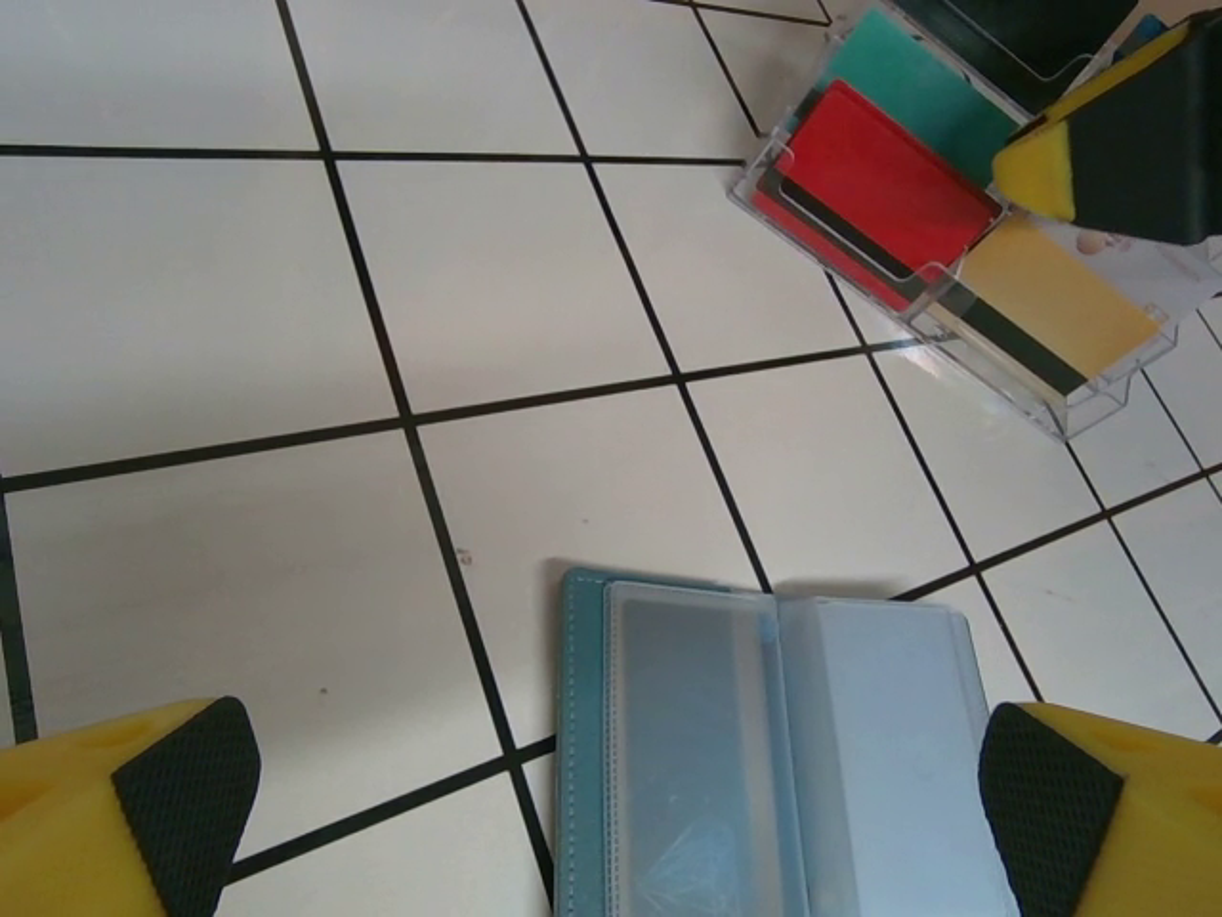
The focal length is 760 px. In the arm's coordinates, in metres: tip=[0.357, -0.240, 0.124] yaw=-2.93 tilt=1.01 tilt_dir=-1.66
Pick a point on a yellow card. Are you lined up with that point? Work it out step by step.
Yellow card: at (1060, 306)
Spot straight below the gripper: (423, 795)
Gap right in the image ≈ 0.245 m
Gap up in the image ≈ 0.198 m
Image right, in the arm's axes = (cos(yaw), sin(yaw)) = (cos(-2.93), sin(-2.93)) = (-0.978, -0.210)
Image up, in the arm's axes = (-sin(yaw), cos(yaw)) = (0.210, -0.978)
Move = gap right × image right + gap up × image up = 0.245 × (-0.978, -0.210) + 0.198 × (0.210, -0.978) = (-0.198, -0.245) m
Target = tip + move = (0.357, -0.240) + (-0.198, -0.245) = (0.159, -0.485) m
Distance to move = √((-0.198)² + (-0.245)²) = 0.315 m
Lined up (within 0.02 m)? 0.315 ≥ 0.02, so no
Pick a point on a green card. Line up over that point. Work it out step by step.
Green card: at (917, 77)
Spot straight below the gripper: (423, 795)
Gap right in the image ≈ 0.150 m
Gap up in the image ≈ 0.258 m
Image right, in the arm's axes = (cos(yaw), sin(yaw)) = (cos(-2.93), sin(-2.93)) = (-0.978, -0.210)
Image up, in the arm's axes = (-sin(yaw), cos(yaw)) = (0.210, -0.978)
Move = gap right × image right + gap up × image up = 0.150 × (-0.978, -0.210) + 0.258 × (0.210, -0.978) = (-0.093, -0.284) m
Target = tip + move = (0.357, -0.240) + (-0.093, -0.284) = (0.264, -0.524) m
Distance to move = √((-0.093)² + (-0.284)²) = 0.299 m
Lined up to begin with (within 0.02 m)? 0.299 ≥ 0.02, so no
